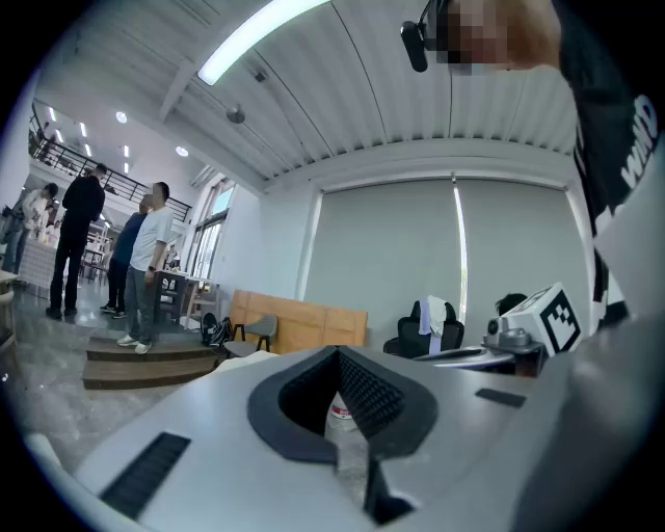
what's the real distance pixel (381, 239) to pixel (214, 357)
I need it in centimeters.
252.3 centimeters

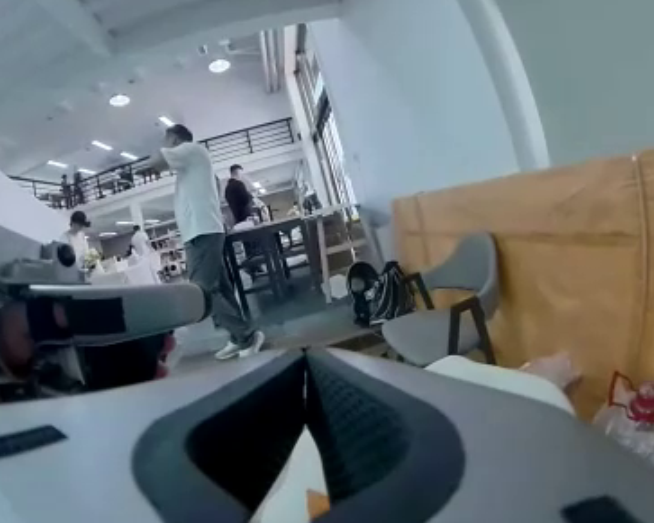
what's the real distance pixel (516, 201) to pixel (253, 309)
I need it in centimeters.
231.2 centimeters

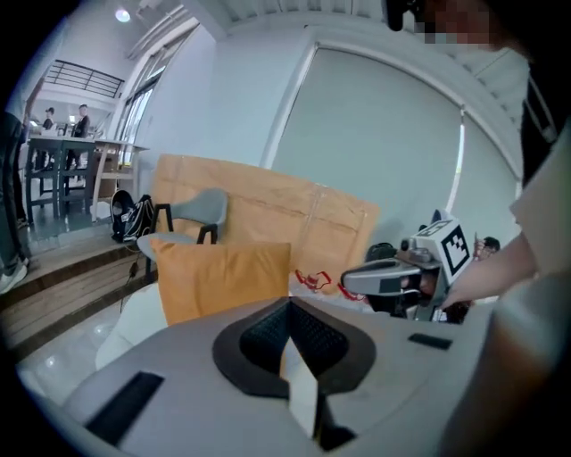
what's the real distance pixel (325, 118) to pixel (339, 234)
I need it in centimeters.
94.7 centimeters

